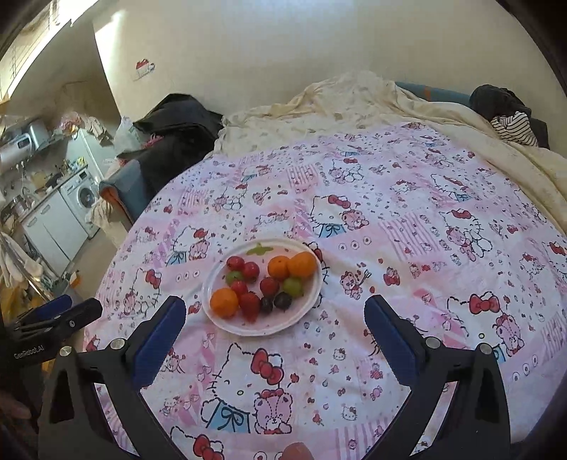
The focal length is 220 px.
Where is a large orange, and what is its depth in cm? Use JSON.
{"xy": [302, 265], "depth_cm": 32.2}
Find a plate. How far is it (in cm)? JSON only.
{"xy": [278, 320], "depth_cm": 29.7}
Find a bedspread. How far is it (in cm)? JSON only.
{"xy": [402, 214], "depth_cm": 36.1}
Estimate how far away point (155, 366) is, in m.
0.069
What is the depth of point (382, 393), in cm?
16.9
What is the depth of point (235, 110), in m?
1.428
